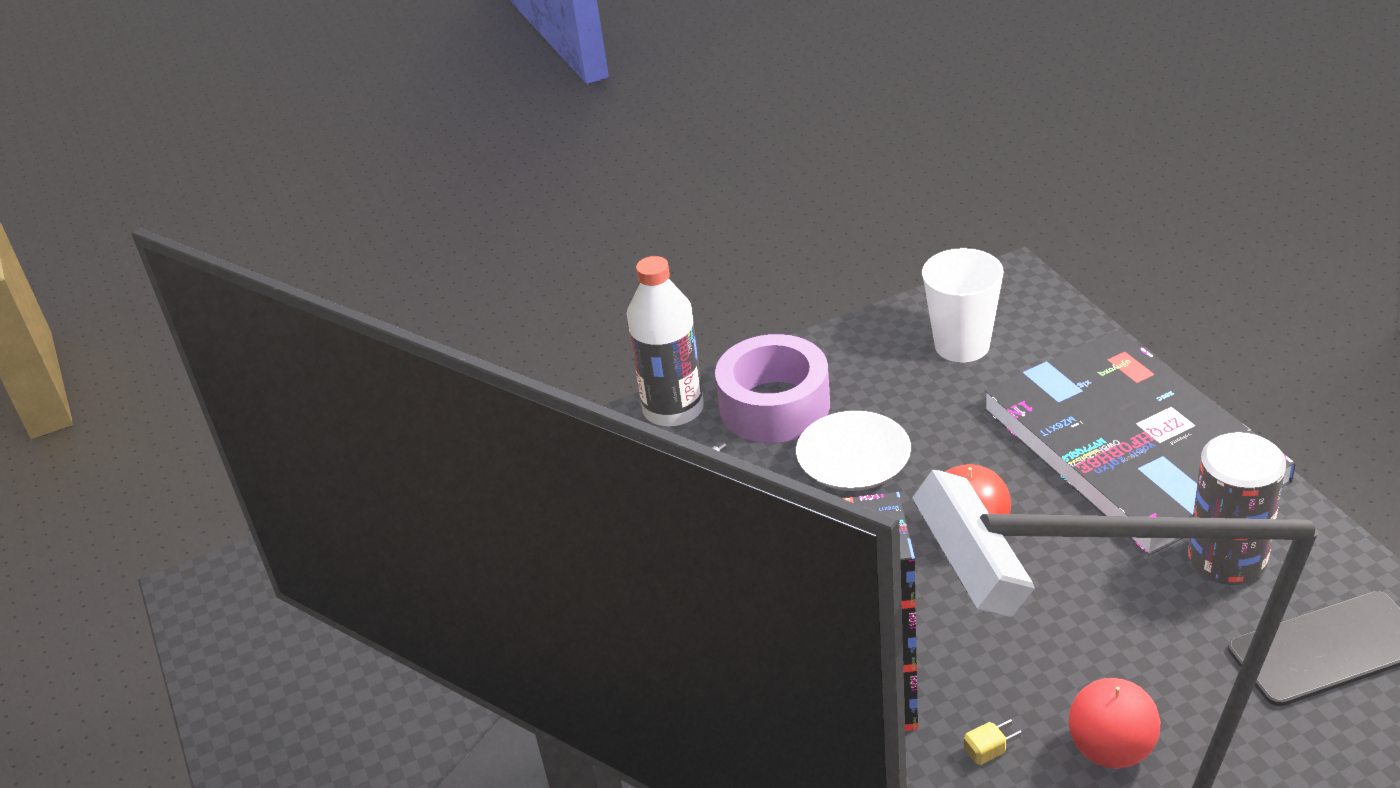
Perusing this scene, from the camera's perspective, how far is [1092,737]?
1.176 meters

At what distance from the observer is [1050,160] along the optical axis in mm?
3271

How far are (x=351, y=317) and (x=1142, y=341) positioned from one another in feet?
6.829

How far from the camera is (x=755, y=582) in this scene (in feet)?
2.874

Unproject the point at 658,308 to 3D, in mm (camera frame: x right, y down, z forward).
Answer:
(-39, -81, 1487)

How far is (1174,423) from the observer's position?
146.1 cm

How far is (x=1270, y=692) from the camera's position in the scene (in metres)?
1.236

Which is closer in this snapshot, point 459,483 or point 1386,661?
point 459,483

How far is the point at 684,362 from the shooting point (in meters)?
1.525

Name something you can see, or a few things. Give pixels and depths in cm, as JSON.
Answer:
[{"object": "plug", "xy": [988, 741], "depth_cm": 121.3}]

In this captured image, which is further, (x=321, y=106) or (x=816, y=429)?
(x=321, y=106)

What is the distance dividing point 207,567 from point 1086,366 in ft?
2.849

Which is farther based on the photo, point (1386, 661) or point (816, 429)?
point (816, 429)

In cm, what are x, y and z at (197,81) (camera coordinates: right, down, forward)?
(-126.8, -78.8, 394.8)

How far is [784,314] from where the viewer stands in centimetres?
295.6

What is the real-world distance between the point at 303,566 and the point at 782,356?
1.827 ft

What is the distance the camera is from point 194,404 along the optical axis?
292.7 cm

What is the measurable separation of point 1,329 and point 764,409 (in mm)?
1791
